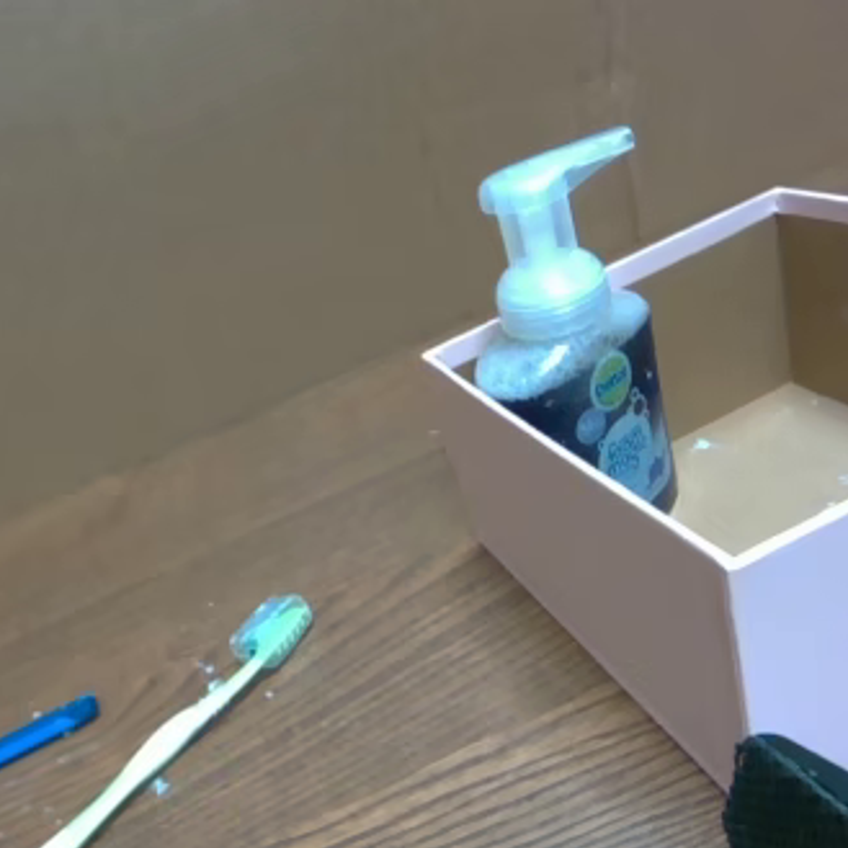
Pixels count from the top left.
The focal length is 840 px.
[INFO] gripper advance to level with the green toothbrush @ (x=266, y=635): 24.0 cm.
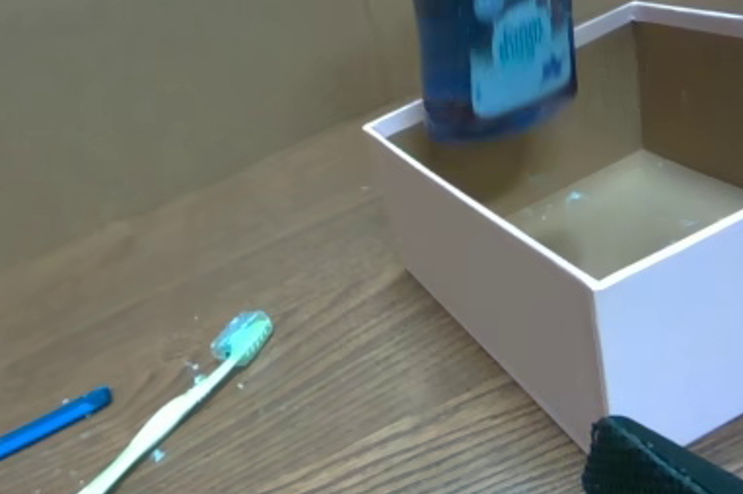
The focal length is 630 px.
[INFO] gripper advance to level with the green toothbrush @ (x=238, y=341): 24.0 cm.
